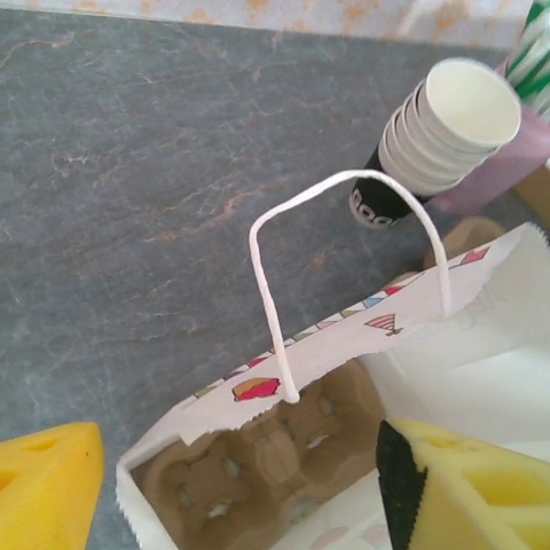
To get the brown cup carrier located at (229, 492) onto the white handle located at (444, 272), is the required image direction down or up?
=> up
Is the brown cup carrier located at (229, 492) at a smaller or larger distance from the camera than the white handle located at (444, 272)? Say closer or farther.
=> farther
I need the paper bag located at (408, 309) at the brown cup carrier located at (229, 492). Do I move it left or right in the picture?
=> left
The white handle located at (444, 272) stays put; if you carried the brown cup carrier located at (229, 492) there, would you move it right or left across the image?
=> right
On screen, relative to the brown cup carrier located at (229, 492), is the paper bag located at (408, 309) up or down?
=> up
